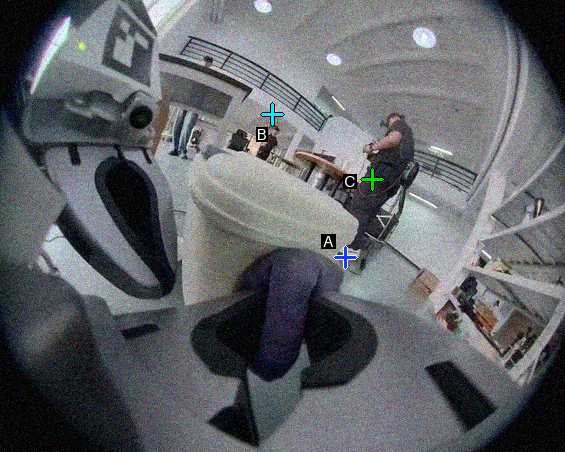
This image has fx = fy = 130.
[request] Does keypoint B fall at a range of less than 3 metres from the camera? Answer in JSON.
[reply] {"estimate": false}
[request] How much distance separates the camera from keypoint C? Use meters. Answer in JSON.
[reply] {"estimate_m": 1.02}
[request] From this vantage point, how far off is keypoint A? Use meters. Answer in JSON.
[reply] {"estimate_m": 1.23}
